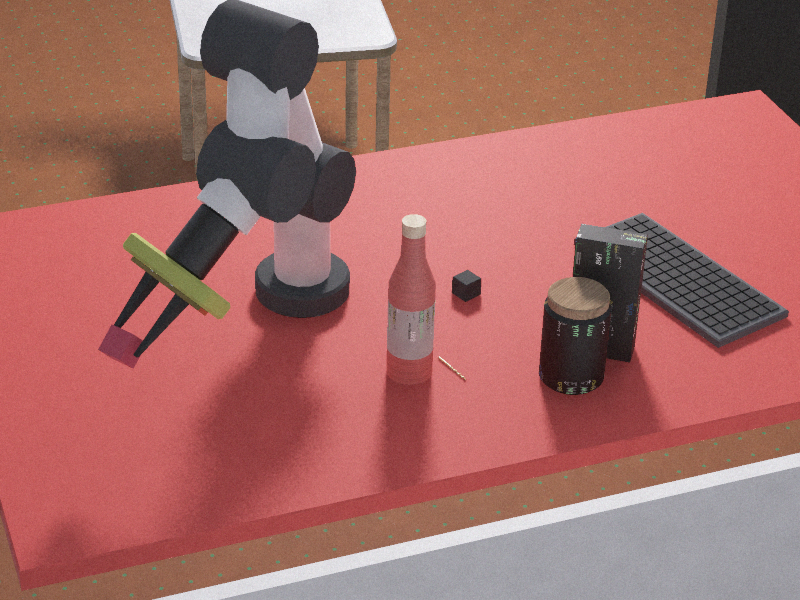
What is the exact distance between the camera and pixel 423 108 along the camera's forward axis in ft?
14.844

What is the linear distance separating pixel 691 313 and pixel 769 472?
59.2 centimetres

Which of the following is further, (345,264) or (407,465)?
(345,264)

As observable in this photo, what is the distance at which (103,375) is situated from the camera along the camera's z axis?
7.909 ft

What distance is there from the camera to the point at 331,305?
252.8cm

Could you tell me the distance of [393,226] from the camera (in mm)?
2721

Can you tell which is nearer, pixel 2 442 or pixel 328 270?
pixel 2 442

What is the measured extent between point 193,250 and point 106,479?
294 mm

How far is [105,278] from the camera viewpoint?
259.3 cm

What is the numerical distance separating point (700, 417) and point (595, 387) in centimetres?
13.8

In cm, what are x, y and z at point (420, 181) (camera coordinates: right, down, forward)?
(3.1, -17.9, 282.7)

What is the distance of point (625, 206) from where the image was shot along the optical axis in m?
2.781

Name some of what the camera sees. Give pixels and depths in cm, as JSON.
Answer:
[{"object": "cube", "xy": [120, 346], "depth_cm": 223.1}]

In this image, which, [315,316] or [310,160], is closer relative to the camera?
[310,160]

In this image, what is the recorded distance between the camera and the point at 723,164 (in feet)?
9.480

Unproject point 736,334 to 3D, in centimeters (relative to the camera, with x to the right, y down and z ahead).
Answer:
(45.0, 4.6, 249.8)

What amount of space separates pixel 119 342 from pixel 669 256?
83.1 cm

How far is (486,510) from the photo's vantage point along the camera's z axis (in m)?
3.320
